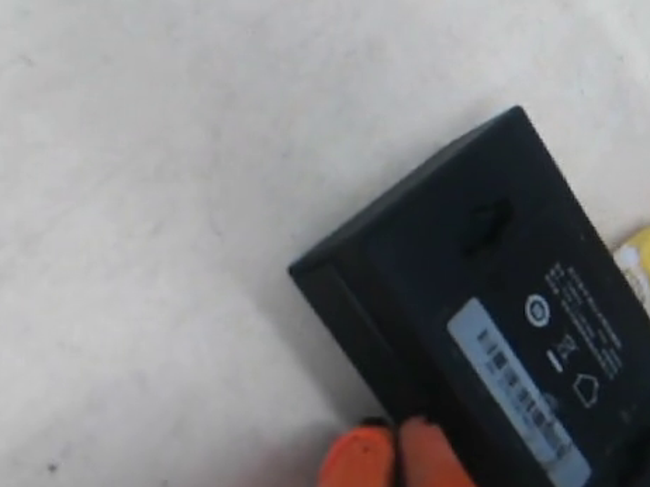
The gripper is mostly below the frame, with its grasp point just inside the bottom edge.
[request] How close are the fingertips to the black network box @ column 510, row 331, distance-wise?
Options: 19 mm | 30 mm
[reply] 30 mm
